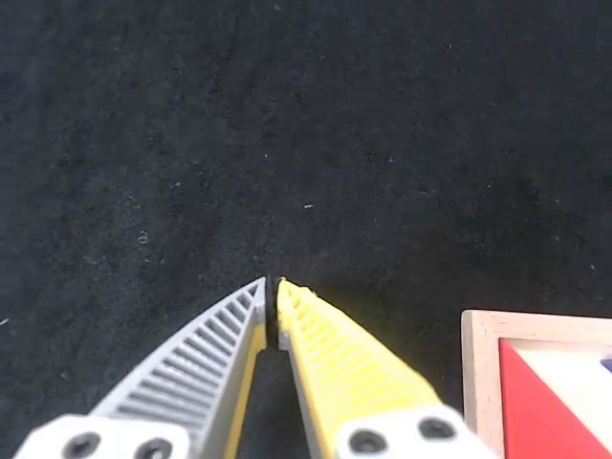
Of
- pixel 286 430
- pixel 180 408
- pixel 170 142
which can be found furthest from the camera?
pixel 170 142

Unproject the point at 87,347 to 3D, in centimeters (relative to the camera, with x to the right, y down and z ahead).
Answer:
(-7.5, 4.4, 15.7)

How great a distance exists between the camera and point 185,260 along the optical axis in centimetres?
16.8

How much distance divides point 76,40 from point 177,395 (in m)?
0.165

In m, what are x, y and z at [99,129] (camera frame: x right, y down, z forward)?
(-0.080, -0.039, 0.178)

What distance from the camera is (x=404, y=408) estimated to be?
0.085 meters

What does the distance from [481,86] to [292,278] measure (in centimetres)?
12.5

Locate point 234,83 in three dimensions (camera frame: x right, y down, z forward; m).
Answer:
(-0.026, -0.061, 0.190)

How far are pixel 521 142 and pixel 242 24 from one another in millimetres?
136

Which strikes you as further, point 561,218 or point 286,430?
point 561,218

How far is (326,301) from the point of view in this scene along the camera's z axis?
0.170 m

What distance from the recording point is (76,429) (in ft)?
0.244

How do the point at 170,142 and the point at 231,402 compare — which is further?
the point at 170,142

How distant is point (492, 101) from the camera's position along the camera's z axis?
0.655 feet

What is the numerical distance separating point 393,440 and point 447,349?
10.6cm

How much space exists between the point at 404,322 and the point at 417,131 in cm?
8.3

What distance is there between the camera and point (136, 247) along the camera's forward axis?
167 mm

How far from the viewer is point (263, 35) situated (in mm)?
197

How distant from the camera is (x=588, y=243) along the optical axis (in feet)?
0.615

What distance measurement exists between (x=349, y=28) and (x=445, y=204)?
9.2cm

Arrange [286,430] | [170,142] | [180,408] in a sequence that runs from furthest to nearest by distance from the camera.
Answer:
[170,142] > [286,430] > [180,408]

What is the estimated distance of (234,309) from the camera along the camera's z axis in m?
0.125

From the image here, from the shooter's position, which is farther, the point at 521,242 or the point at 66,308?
the point at 521,242
